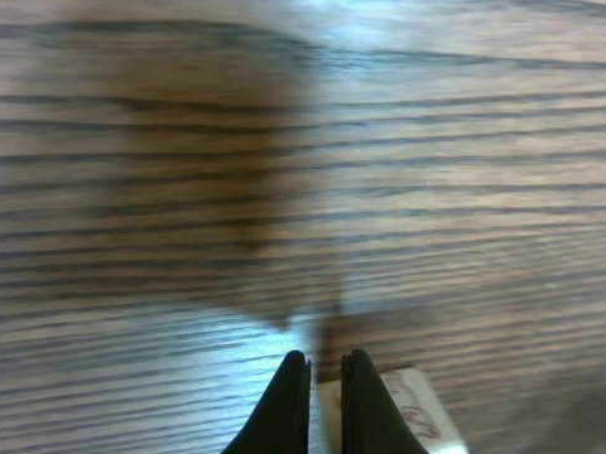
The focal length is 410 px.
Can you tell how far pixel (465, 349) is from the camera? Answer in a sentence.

The depth is 4.6 in.

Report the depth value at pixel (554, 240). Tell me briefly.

Around 4.3 in.

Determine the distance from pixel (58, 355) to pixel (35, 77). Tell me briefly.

Roughly 2.5 in in a straight line.

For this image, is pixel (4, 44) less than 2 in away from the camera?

No.

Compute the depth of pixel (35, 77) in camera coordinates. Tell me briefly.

About 3.2 in.

